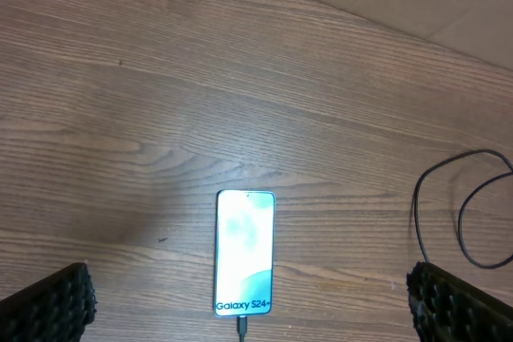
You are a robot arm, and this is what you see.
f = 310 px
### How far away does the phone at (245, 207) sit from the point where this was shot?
39.2 cm

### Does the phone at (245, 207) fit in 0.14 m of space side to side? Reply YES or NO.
YES

